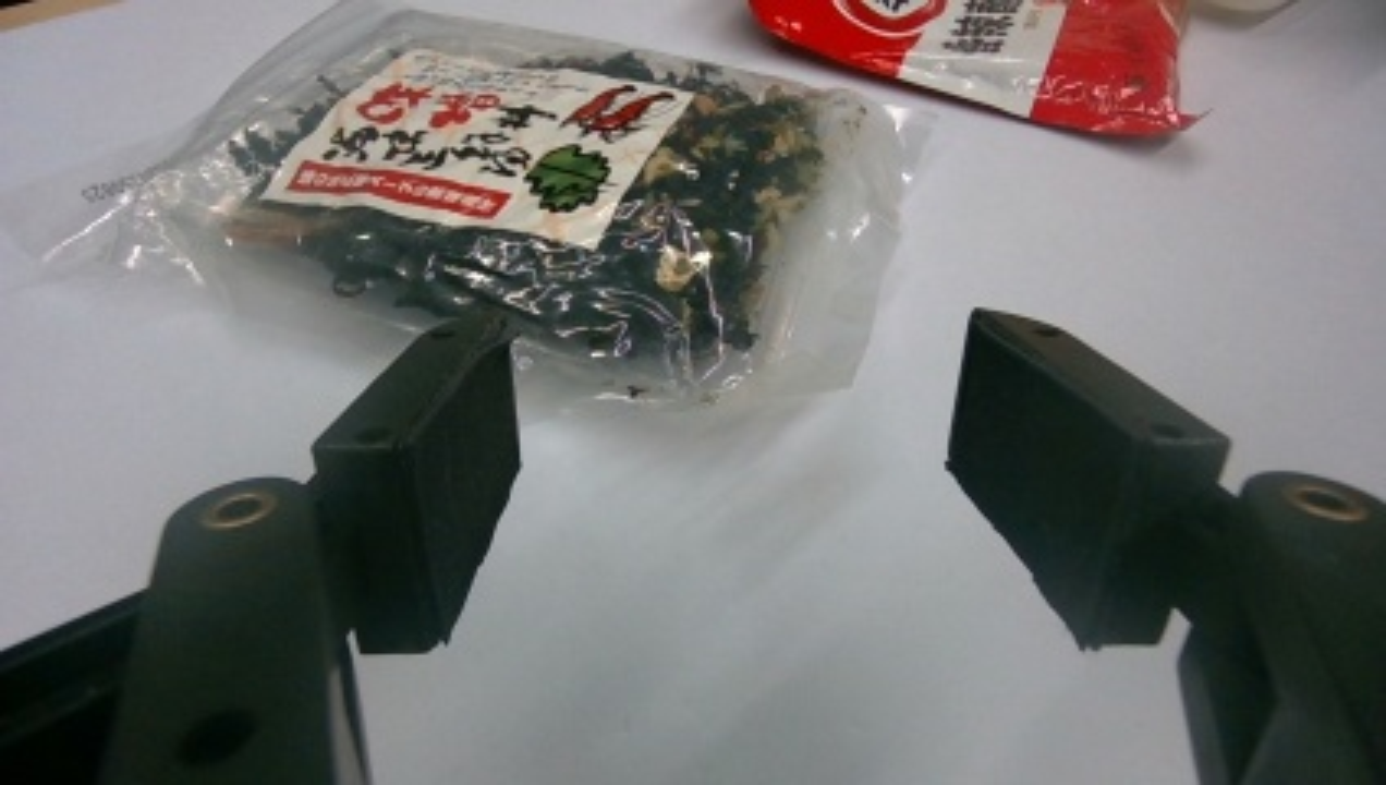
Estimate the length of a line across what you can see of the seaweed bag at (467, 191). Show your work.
True size: about 24.9 cm
Edge pixels: (193, 134), (878, 277)
Size in the image = sqrt((878 - 193)^2 + (277 - 134)^2) = 700 px
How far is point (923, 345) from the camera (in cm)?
22.2
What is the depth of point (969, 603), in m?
0.17
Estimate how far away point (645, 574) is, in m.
0.17
